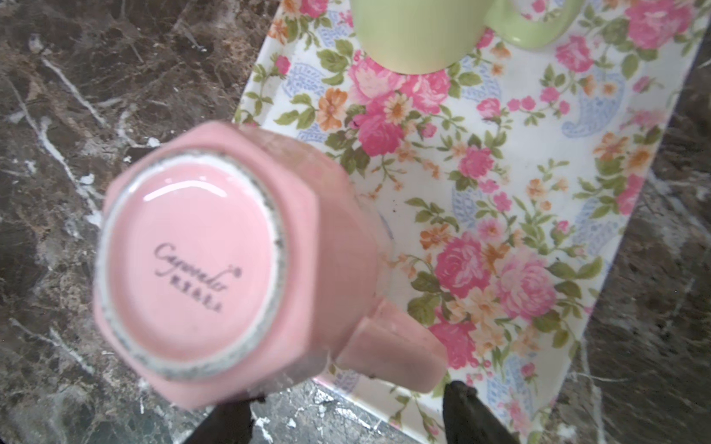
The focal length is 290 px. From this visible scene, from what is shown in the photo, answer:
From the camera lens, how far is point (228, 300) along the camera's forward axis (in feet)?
0.195

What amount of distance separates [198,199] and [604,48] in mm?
214

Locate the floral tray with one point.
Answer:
[517,156]

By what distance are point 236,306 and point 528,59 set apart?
0.192m

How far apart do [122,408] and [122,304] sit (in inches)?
7.49

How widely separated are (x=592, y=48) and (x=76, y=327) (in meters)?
0.363

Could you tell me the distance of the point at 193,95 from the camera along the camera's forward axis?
0.201m

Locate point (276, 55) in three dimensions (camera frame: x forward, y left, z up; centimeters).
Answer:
(18.3, 5.0, 9.6)

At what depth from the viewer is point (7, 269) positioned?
20.9 centimetres

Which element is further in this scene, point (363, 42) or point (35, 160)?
point (35, 160)

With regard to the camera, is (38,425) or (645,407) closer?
(645,407)

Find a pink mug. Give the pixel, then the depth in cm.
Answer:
[204, 269], 6.1 cm

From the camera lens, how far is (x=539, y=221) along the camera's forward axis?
0.159 m

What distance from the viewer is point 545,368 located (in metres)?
0.143

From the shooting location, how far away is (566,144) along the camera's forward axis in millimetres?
161

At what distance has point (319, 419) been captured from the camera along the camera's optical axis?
0.166 meters

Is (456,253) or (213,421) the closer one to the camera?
(213,421)

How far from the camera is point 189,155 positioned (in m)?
0.061

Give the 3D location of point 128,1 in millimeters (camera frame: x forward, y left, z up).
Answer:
(217, 171, 153)
